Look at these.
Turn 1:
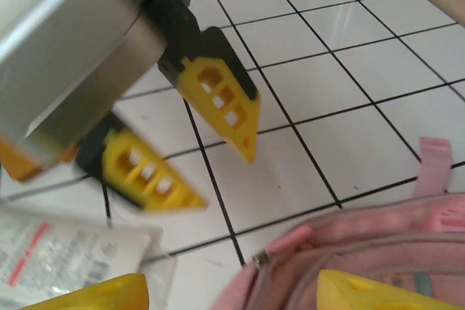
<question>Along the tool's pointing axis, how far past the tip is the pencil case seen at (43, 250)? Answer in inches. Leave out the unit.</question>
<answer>5.1</answer>
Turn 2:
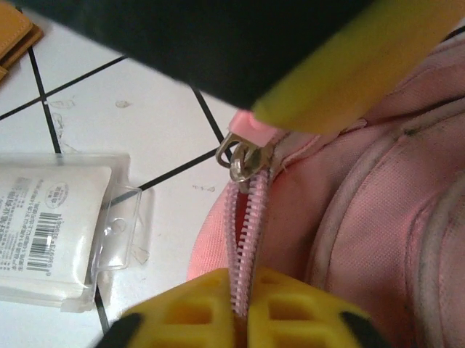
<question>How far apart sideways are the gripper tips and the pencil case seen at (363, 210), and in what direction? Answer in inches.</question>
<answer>right 1.6</answer>
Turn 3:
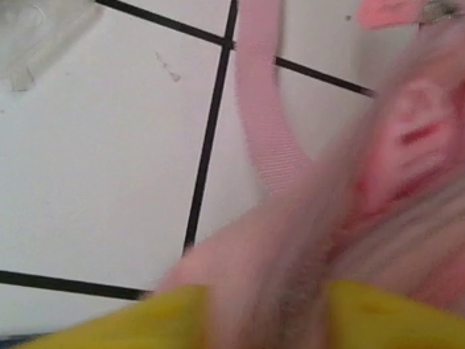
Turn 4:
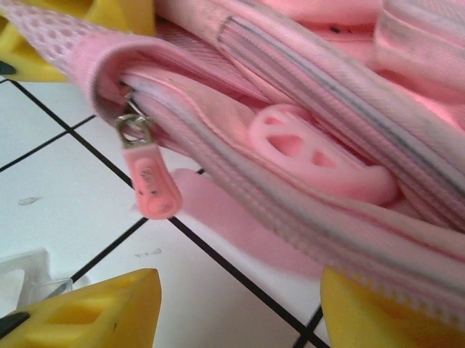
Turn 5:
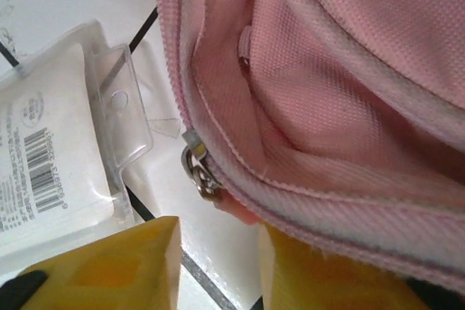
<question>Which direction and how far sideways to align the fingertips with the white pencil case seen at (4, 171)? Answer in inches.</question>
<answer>left 3.6</answer>
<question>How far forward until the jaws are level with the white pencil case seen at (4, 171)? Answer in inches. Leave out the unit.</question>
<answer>2.1</answer>
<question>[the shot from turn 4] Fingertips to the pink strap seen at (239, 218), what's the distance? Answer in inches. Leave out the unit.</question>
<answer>2.7</answer>
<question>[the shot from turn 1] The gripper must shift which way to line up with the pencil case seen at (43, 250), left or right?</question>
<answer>left</answer>
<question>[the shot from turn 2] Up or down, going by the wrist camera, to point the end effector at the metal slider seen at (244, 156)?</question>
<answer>up</answer>
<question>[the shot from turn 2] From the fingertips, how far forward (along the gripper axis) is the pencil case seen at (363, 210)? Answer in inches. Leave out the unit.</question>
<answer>0.4</answer>
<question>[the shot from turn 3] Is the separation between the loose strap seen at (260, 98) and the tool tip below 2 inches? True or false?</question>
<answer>False</answer>
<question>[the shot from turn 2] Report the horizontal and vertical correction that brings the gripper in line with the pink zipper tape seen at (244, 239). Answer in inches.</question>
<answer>right 0.0 and up 0.9</answer>
